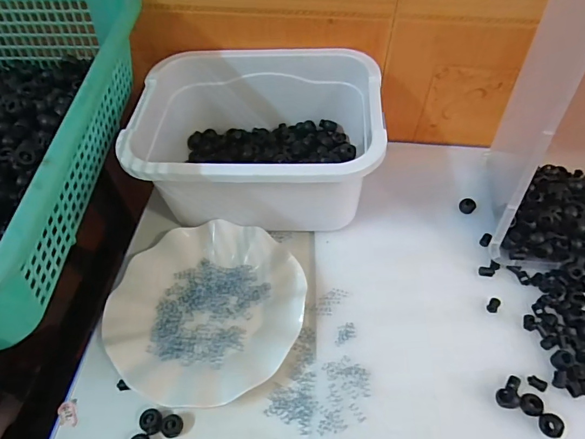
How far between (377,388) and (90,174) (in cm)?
31.0

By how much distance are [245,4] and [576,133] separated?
40.6 cm

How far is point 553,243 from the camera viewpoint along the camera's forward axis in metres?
0.410

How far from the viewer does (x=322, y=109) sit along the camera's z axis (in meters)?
0.509

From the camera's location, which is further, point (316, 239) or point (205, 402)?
point (316, 239)

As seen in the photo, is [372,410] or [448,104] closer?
[372,410]

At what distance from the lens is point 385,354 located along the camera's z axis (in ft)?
1.215

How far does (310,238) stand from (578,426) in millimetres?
291

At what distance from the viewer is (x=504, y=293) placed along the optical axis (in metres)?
0.408

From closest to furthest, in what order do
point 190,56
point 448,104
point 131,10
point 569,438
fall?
point 569,438 → point 131,10 → point 190,56 → point 448,104

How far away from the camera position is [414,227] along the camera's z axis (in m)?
0.458

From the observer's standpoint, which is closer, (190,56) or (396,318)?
(396,318)

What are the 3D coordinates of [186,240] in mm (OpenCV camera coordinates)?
(-114, 23, 441)

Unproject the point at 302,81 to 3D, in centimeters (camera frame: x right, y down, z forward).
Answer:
(1.2, -16.4, 48.6)

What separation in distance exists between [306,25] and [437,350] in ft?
1.184

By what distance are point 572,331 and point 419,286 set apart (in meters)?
0.140

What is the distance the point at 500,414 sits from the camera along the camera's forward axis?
1.111 ft

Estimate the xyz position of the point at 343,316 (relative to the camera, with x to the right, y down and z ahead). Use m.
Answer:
(0.049, 0.093, 0.394)

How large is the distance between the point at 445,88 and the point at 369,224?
0.191 m

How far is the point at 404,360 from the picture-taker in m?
0.367

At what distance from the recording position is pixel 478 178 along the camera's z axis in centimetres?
49.8

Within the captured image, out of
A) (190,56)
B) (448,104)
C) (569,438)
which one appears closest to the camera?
(569,438)

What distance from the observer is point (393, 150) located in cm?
54.0
